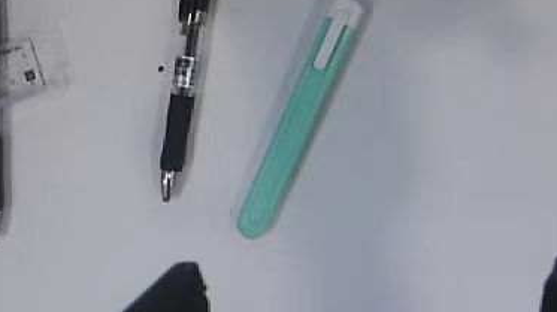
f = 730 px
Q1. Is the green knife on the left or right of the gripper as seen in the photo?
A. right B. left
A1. B.

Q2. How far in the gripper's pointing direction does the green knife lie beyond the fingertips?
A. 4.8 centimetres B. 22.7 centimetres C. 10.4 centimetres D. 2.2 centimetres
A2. B.

